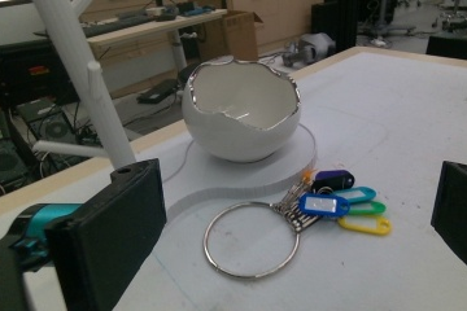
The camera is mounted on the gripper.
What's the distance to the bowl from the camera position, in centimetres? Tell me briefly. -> Somewhere near 37.1 centimetres.
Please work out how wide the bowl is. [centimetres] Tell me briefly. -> The bowl: about 12.6 centimetres.
